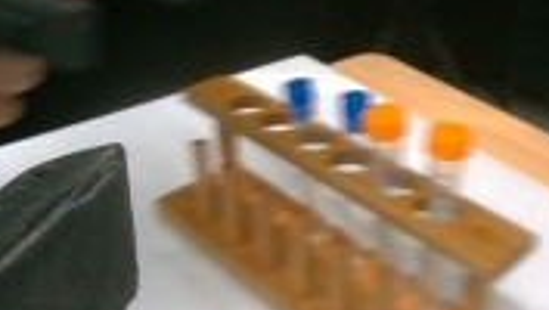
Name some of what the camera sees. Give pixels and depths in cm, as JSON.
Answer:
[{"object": "wooden rack", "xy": [345, 261], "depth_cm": 32.9}]

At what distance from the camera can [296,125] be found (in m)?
0.396

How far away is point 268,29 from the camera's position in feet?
4.870

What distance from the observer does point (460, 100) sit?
636mm

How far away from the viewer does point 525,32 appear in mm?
1555

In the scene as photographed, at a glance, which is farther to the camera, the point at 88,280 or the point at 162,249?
the point at 162,249

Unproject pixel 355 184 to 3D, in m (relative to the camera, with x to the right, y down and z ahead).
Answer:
(0.042, 0.015, 0.343)

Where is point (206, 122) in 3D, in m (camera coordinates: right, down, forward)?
(-0.055, -0.028, 0.583)

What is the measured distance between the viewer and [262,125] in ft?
1.315

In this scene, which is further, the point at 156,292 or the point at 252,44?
the point at 252,44

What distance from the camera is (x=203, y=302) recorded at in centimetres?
40.1

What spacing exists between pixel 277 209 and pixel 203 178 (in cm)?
5.5

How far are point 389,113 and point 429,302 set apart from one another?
0.102 metres

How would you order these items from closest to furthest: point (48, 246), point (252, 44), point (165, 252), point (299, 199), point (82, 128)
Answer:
point (48, 246)
point (165, 252)
point (299, 199)
point (82, 128)
point (252, 44)

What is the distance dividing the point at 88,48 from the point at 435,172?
0.520 ft

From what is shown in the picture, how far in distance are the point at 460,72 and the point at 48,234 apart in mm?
1739

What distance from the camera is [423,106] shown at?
0.626 metres

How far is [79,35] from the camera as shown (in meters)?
0.242
